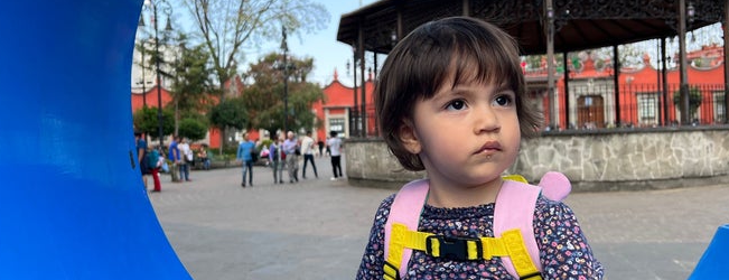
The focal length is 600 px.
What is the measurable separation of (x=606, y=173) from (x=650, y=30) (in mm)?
6162

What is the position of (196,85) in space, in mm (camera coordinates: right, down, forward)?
(-9389, -3037, 33650)

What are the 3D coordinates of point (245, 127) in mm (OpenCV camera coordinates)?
(-7112, -772, 36005)

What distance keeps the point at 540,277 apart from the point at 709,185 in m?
11.8

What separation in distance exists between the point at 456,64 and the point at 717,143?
12133 mm

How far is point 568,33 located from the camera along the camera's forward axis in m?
15.6

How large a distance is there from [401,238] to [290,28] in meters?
33.2

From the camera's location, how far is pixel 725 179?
11.6 m

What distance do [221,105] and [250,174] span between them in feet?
57.4

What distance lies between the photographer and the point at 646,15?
39.3 ft

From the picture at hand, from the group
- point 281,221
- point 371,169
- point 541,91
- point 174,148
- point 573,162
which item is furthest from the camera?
point 541,91

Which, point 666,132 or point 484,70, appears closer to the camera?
point 484,70

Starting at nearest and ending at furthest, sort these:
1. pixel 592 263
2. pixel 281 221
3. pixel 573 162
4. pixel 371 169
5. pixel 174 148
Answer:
pixel 592 263 < pixel 281 221 < pixel 573 162 < pixel 371 169 < pixel 174 148

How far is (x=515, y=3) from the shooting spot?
1215 centimetres

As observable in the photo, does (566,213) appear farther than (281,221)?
No

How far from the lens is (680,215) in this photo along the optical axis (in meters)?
7.37

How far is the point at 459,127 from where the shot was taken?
4.15 feet

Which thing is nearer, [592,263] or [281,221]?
[592,263]

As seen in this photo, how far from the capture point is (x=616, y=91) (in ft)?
51.8

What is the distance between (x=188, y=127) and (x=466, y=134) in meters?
31.4

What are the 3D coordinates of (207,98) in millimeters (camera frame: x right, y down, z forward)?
(-9573, -2565, 36744)

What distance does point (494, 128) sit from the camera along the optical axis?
1255 millimetres

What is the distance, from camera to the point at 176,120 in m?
30.5
